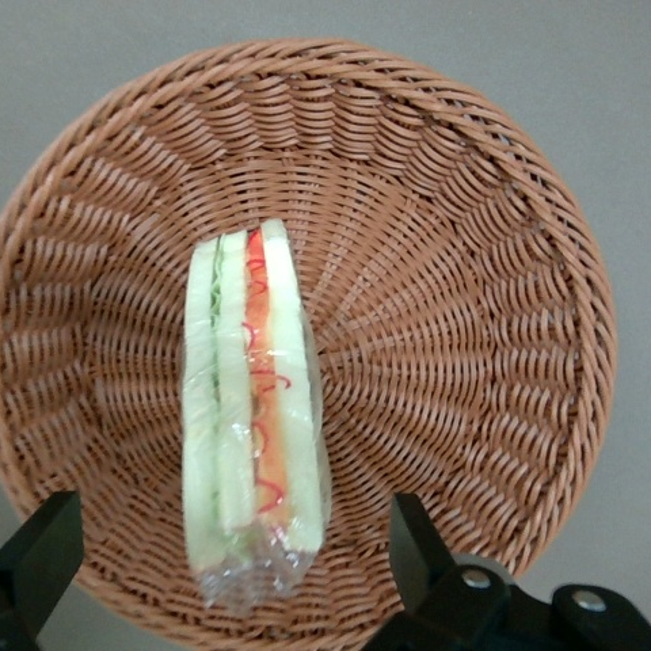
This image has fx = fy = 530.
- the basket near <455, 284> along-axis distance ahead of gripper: 11.8 cm
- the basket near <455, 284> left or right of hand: right
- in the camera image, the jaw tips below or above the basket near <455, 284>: below
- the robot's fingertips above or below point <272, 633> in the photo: above
